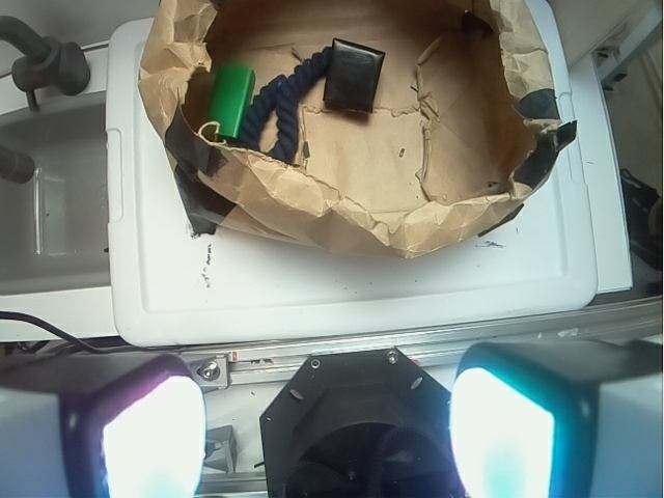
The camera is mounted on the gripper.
Question: the black box located at 353,74 or the surface at 549,114 nearer to camera
Use a full sentence.
Answer: Between the surface at 549,114 and the black box located at 353,74, the nearer to the camera turns out to be the surface at 549,114.

Question: How far is the white lid located at 342,292 away from the black box located at 353,74 (cm)? No need to be exact. Use a full sentence.
Answer: The black box located at 353,74 lies at a distance from the white lid located at 342,292 of about 17 centimetres.

Question: Find the distance between the surface at 30,223 and the surface at 48,293. (Unit: cm) No need to be exact. Reply in plain English.
Answer: Straight-line distance, the surface at 30,223 to the surface at 48,293: 7 centimetres.

Question: How much distance separates the camera from the white lid located at 342,292 (cm)? No need to be exact. Use a full sentence.
Answer: From the viewpoint of this photo, the white lid located at 342,292 is 28 centimetres away.

